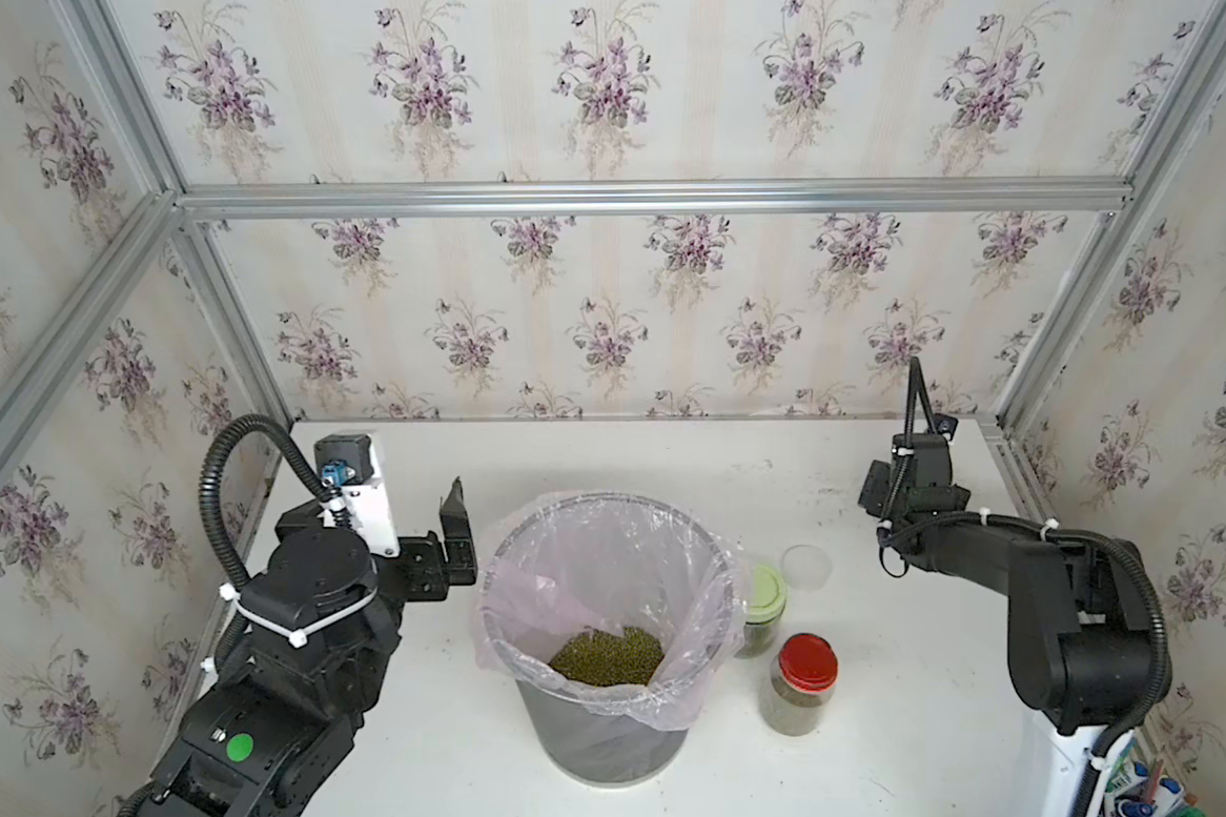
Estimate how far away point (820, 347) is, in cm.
118.9
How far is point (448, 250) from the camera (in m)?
1.054
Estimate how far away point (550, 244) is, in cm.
105.3
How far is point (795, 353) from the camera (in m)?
1.195
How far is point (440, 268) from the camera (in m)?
1.073
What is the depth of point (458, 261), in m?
1.066
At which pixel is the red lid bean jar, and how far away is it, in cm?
(806, 660), 82.6 cm
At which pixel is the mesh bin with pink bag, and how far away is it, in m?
(632, 634), 0.943 m
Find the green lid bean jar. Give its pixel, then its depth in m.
(770, 591), 0.913 m
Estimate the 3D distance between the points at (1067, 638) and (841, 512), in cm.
56.2
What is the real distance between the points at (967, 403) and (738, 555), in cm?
72.5
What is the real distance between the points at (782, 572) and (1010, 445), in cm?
52.0
